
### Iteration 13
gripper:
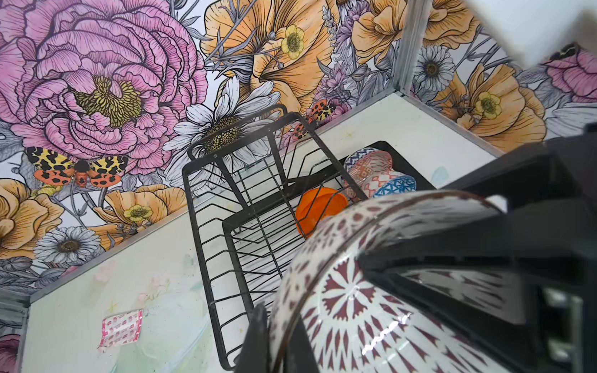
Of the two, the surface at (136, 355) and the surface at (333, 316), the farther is the surface at (136, 355).
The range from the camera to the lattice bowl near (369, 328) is 14 centimeters.

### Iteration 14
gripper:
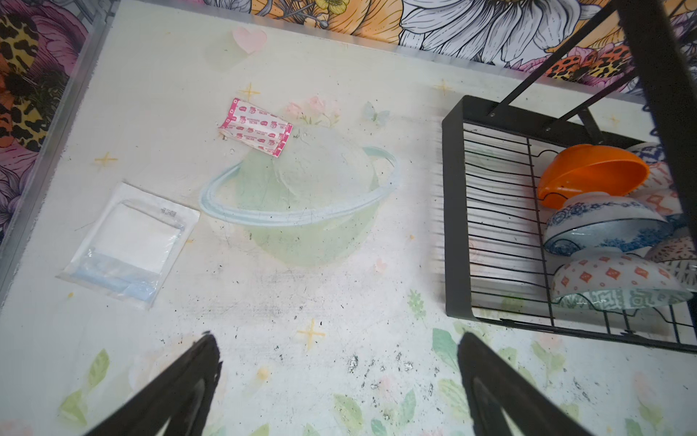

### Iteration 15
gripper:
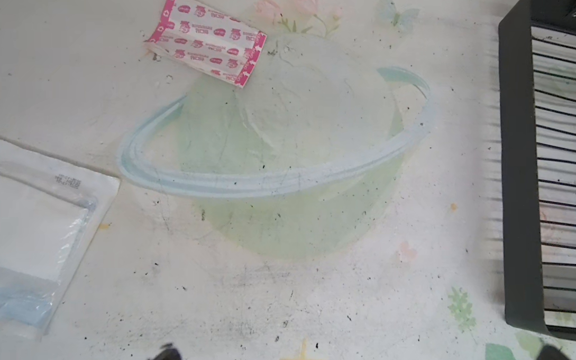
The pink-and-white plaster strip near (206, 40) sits 34 centimeters from the camera.
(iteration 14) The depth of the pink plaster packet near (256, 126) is 35 centimeters.
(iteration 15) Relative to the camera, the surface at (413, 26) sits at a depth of 34 centimeters.
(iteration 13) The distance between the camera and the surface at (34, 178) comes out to 41 centimeters.
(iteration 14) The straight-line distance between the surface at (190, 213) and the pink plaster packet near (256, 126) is 14 centimeters.
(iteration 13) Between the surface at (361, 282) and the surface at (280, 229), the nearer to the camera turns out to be the surface at (361, 282).
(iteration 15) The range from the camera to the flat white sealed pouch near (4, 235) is 30 centimeters.
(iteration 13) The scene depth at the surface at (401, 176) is 46 centimeters.
